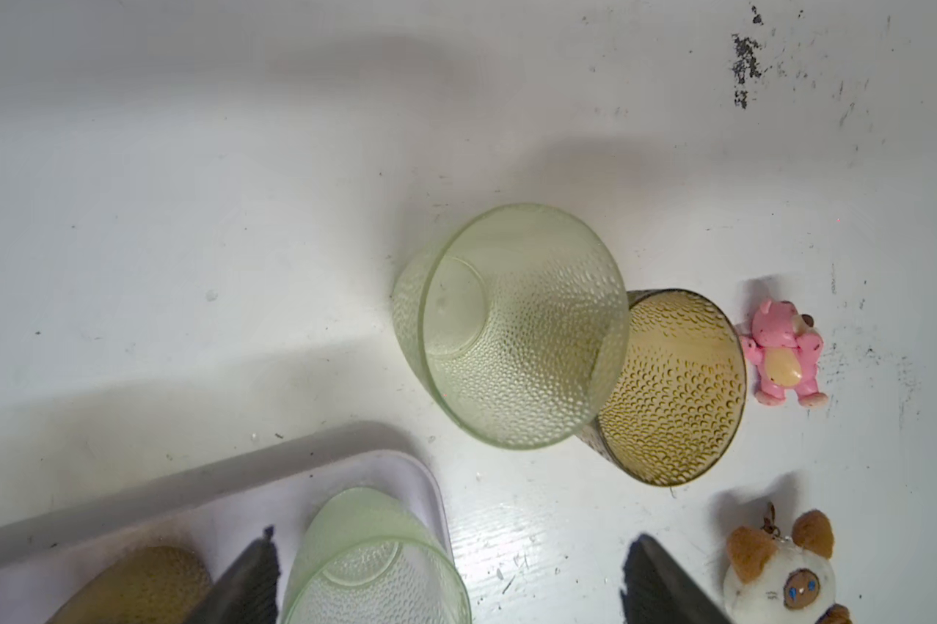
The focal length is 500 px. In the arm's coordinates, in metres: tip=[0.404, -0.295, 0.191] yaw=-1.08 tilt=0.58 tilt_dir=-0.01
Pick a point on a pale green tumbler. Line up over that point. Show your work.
Pale green tumbler: at (401, 577)
Where the gripper would land: (344, 393)
Error right in the image ~ 0.028 m
Error up in the image ~ -0.086 m
Image right, in the arm's axes = (cos(yaw), sin(yaw)) = (cos(-1.08), sin(-1.08)) = (0.471, -0.882)
Image up, in the arm's axes = (-sin(yaw), cos(yaw)) = (0.882, 0.471)
Move = error right * image right + error up * image up = 0.028 * (0.471, -0.882) + (-0.086) * (0.882, 0.471) = (-0.063, -0.065) m
Goal = tip + move = (0.404, -0.295) + (-0.063, -0.065) = (0.341, -0.360) m
Distance to move = sqrt((-0.063)**2 + (-0.065)**2) = 0.091 m
Lined up before the move (within 0.02 m)? 0.091 >= 0.02, so no
